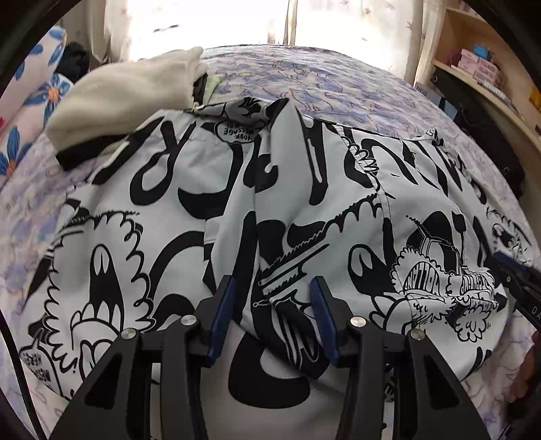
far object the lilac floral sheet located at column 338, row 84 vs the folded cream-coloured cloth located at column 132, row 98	the lilac floral sheet
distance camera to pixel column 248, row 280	4.7 inches
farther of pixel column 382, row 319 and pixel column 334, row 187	pixel column 334, row 187
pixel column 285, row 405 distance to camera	3.3 inches
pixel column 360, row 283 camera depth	4.5 inches
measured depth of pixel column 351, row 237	4.8 inches
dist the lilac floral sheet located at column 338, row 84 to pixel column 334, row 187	16.9 inches
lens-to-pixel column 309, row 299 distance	4.3 inches
